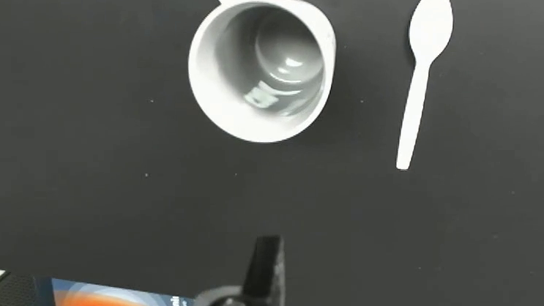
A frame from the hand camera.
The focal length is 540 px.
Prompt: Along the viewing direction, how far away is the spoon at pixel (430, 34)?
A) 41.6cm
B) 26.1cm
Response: A)

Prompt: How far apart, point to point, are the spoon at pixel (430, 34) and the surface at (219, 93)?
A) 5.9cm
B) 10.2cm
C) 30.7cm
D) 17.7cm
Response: D)

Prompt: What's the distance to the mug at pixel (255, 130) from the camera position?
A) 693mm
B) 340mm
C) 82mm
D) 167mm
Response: B)

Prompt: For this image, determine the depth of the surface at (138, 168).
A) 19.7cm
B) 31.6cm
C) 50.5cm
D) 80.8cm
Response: C)

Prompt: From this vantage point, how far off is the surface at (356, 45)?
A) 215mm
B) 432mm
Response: B)

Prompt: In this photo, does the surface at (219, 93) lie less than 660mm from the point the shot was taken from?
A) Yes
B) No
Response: A)

